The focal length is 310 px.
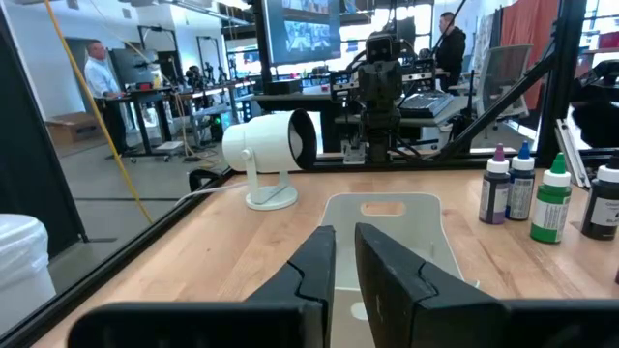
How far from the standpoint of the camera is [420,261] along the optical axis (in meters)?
0.07

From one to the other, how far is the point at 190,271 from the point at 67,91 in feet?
17.25

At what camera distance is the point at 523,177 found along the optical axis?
461 mm

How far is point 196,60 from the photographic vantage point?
462.7 cm

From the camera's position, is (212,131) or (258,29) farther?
(212,131)

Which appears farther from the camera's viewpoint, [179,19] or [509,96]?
[179,19]

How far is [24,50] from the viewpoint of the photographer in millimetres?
3849

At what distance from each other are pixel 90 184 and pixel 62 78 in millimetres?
2062

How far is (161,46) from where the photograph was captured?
4.24m

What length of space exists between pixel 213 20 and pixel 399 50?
16.199ft

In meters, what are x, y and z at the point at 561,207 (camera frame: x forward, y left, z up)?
(0.402, -0.324, -0.039)

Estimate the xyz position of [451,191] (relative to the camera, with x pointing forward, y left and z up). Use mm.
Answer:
(597, -266, -28)

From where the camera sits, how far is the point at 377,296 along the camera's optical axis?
0.08m

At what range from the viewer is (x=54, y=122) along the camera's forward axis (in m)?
4.08

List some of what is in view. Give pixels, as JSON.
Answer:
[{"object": "thin slit", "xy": [384, 209]}]

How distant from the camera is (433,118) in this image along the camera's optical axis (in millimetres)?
933

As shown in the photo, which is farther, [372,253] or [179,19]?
[179,19]

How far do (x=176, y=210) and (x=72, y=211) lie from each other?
2.09m
